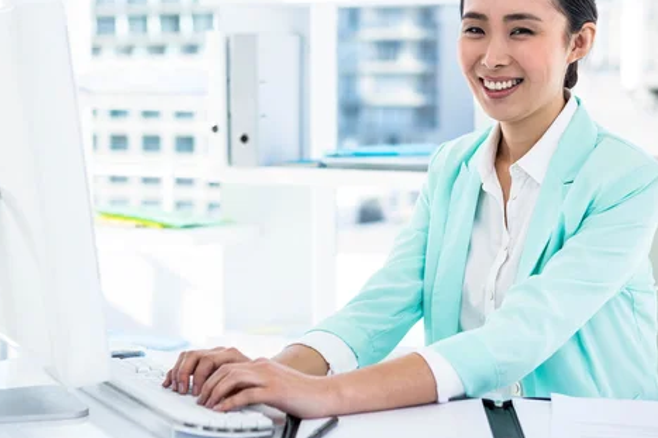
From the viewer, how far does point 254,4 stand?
8.44 feet

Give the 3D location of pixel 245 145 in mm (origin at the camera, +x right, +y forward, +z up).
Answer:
(-190, 2408, 167)

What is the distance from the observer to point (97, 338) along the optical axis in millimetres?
1048

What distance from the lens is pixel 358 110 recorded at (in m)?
22.0

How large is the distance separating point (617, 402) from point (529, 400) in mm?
101

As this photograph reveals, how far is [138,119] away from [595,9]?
2143 mm

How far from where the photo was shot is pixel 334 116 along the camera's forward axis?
2.64 metres

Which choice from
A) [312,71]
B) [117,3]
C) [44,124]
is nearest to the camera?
[44,124]

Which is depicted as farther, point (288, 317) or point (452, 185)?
point (288, 317)

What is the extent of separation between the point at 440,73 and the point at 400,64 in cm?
97

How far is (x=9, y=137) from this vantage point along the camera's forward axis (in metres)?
1.09

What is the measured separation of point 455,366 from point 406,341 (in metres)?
1.53

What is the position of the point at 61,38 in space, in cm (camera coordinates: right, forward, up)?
(-25, 98, 17)

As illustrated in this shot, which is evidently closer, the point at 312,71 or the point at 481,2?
the point at 481,2

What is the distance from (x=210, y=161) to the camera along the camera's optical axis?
2.49 m

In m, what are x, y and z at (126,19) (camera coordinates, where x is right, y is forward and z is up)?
(-1.51, 7.83, 1.49)

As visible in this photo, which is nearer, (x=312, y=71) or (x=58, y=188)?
(x=58, y=188)

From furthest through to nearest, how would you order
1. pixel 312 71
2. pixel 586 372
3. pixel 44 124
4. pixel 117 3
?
pixel 117 3, pixel 312 71, pixel 586 372, pixel 44 124

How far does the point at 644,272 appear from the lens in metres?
1.50

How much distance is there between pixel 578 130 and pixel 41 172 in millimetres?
816

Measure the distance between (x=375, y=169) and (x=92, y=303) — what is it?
4.12ft

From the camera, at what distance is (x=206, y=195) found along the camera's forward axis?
495cm

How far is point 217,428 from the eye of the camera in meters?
1.09
